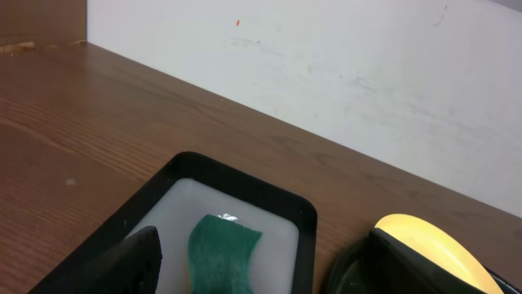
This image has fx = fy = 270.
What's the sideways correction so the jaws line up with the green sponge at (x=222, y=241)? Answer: left by 3.8 centimeters
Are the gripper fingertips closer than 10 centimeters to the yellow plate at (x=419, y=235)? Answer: no
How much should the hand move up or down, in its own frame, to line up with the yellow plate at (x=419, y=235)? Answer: down by 19.9 centimeters
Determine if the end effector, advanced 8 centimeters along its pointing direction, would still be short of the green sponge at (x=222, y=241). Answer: yes
